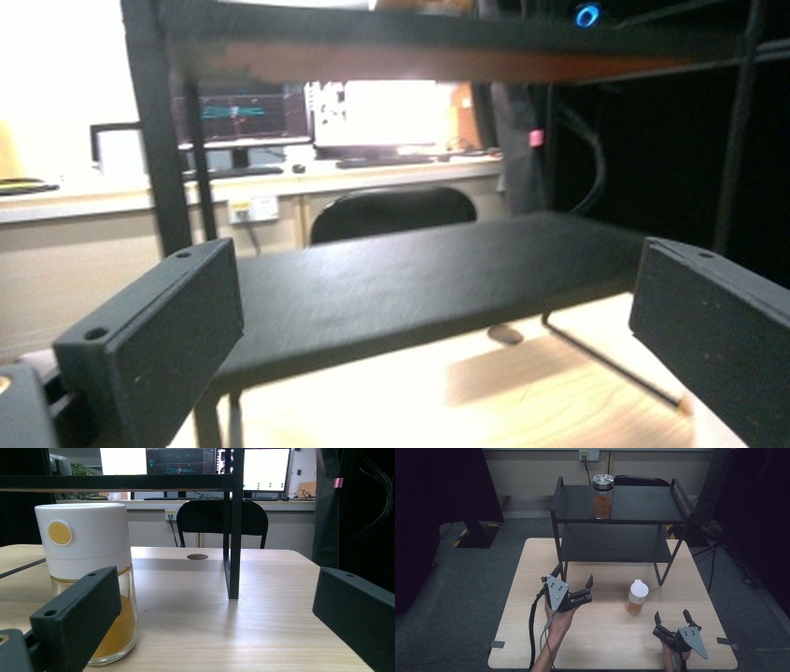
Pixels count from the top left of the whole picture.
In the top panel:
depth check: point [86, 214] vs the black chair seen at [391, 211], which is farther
point [86, 214]
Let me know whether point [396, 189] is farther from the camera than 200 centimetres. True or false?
False
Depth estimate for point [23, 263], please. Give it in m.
1.220
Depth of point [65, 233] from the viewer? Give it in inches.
49.2
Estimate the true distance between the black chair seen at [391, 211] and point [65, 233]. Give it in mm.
1040
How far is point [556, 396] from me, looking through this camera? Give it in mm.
426
